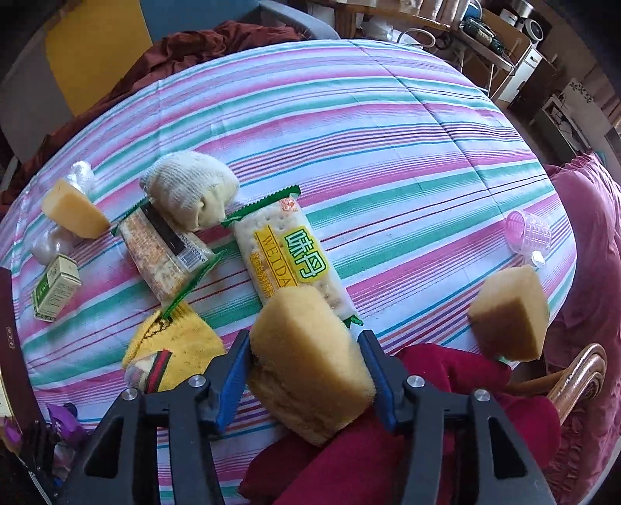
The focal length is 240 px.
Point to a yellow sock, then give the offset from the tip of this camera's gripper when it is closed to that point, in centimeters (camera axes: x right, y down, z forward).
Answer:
(174, 349), offset (-7.5, 0.8, -1.4)

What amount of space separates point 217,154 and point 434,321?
0.23m

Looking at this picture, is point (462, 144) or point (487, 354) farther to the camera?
point (462, 144)

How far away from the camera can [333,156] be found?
0.640 feet

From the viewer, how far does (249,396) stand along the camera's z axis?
0.14m

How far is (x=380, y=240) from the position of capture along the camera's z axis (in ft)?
0.57

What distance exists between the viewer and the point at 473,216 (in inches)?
7.31

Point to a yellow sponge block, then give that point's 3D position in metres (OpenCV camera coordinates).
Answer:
(310, 361), at (0.002, 0.037, 0.093)

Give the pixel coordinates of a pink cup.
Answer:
[529, 232]

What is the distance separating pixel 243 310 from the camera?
0.16 meters

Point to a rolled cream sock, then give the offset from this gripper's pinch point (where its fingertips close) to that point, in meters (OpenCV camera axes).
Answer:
(190, 190), offset (-0.075, -0.088, 0.005)

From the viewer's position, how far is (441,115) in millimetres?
225

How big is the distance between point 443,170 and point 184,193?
234mm

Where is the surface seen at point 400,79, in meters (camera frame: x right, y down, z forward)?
(0.138, -0.279, 0.242)

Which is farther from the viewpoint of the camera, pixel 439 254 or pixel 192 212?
pixel 439 254

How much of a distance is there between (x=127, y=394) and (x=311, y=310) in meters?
0.09

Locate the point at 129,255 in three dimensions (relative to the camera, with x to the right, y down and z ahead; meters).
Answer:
(-0.154, -0.014, 0.167)

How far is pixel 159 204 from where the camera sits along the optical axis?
149 mm

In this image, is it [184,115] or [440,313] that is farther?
[184,115]

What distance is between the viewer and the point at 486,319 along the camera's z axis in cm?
14.0

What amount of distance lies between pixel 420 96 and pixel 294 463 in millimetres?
410
